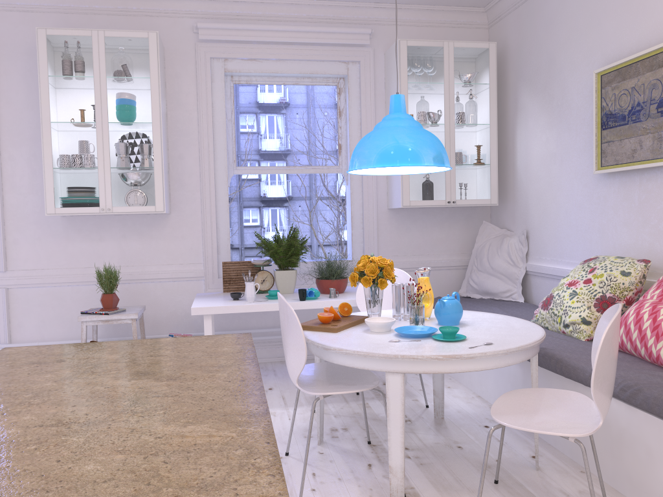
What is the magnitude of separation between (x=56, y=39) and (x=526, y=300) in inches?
156

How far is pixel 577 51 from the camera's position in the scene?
377 cm

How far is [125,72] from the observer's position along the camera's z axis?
4.10m

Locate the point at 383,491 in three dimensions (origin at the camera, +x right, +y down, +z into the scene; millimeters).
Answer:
(221, 1033, 2439)

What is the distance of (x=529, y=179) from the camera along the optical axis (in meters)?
4.41

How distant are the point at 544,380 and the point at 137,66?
339 cm

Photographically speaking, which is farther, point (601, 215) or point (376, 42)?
point (376, 42)

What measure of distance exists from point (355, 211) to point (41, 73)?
2563mm

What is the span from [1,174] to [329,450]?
329 cm

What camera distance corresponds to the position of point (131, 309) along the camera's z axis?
166 inches

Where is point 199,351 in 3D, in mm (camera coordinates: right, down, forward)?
(-330, 256, 1432)

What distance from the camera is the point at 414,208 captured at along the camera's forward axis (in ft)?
16.3

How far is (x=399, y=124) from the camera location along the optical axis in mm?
2953

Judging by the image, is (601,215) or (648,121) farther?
(601,215)

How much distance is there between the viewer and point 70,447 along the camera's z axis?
83 cm

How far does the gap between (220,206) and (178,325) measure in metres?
1.02

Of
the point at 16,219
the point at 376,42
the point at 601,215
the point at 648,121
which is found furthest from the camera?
the point at 376,42

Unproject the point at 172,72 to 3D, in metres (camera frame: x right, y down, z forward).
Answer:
(-1.26, -1.40, 4.54)

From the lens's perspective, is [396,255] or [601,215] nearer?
[601,215]

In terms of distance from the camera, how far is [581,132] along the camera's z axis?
12.4ft

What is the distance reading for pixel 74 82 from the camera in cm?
405

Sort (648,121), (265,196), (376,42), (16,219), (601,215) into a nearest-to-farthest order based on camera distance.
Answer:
(648,121) < (601,215) < (16,219) < (376,42) < (265,196)

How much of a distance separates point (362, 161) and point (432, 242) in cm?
222
